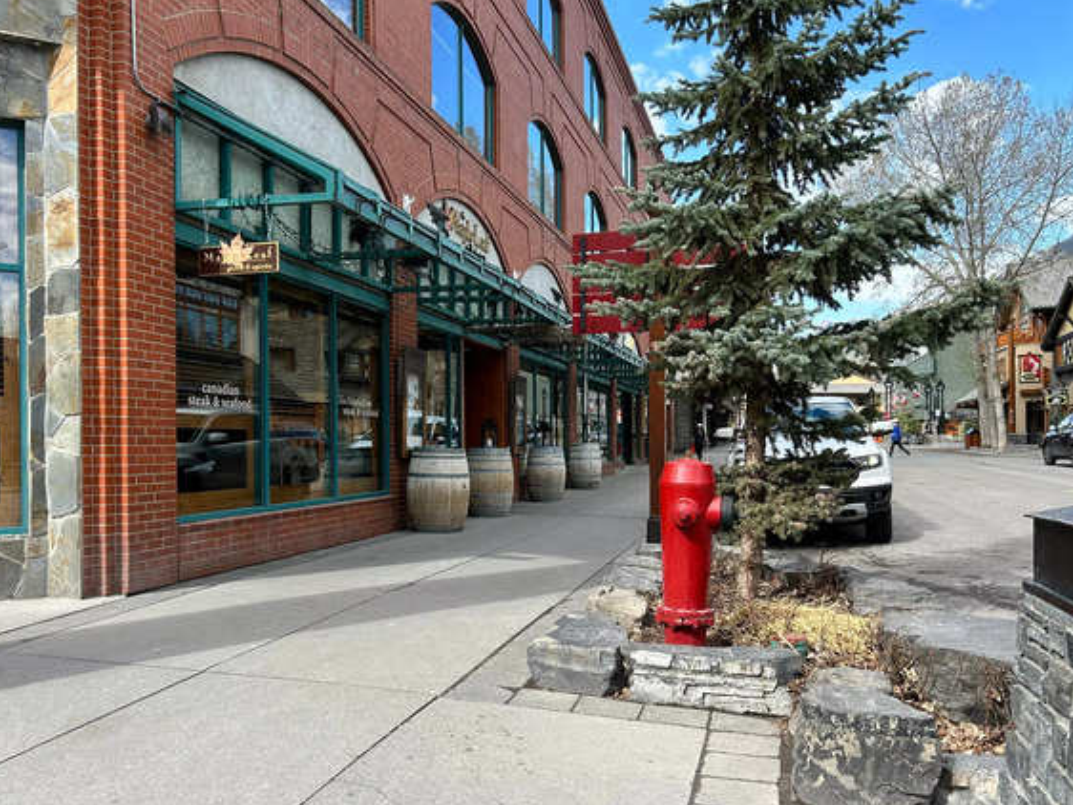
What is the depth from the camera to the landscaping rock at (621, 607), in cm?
514.1
